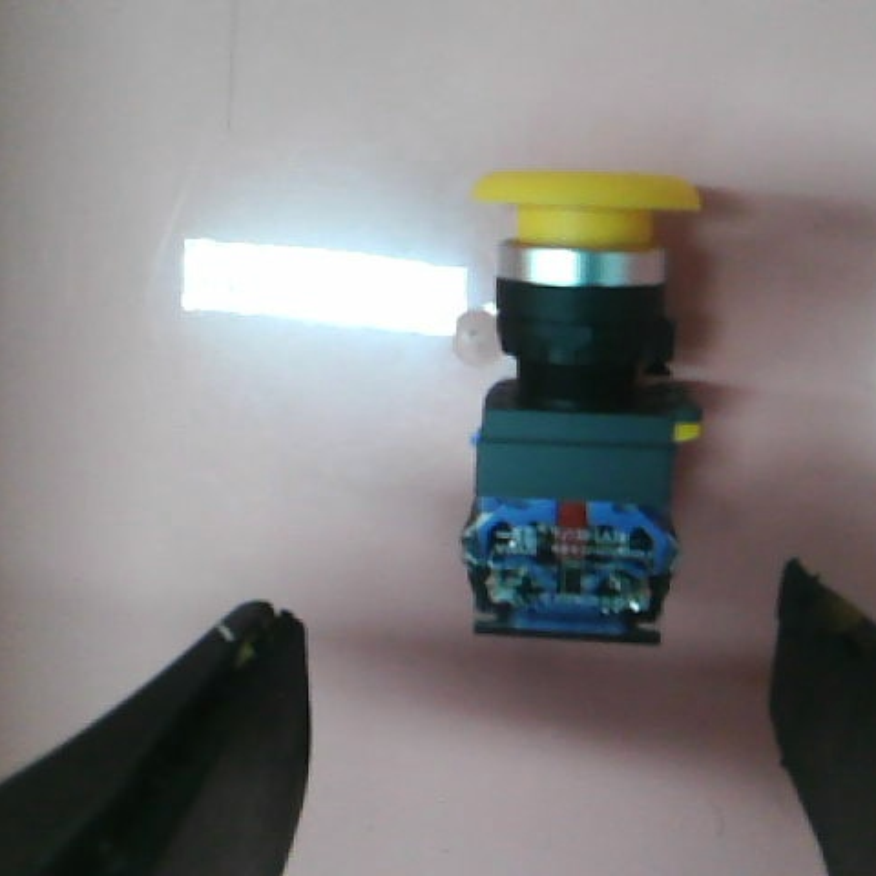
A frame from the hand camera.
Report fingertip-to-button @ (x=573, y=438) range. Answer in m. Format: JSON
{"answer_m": 0.043}
